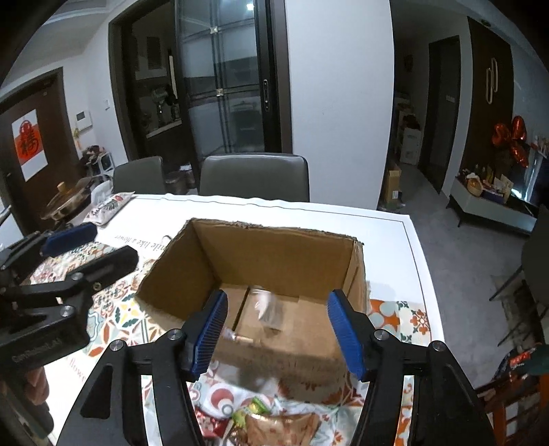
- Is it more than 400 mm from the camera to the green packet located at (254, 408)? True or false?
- False
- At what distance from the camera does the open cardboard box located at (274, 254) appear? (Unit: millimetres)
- 286 mm
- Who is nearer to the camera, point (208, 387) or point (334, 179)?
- Point (208, 387)
